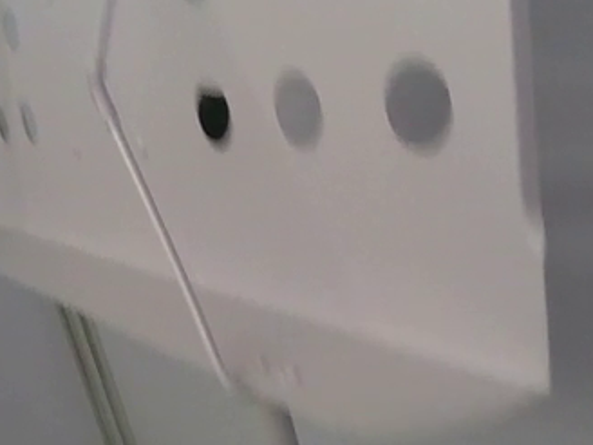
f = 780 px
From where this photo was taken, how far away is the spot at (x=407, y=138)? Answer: The z-distance from the camera to the spot at (x=407, y=138) is 173 mm.
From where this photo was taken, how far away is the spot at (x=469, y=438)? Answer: The z-distance from the camera to the spot at (x=469, y=438) is 780 mm.
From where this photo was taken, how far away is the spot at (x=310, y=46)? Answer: The z-distance from the camera to the spot at (x=310, y=46) is 193 mm.
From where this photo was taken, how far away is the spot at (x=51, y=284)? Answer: The z-distance from the camera to the spot at (x=51, y=284) is 308 mm.
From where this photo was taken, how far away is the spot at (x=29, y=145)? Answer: The z-distance from the camera to the spot at (x=29, y=145) is 381 mm.
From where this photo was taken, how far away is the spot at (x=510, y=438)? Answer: The z-distance from the camera to the spot at (x=510, y=438) is 753 mm.
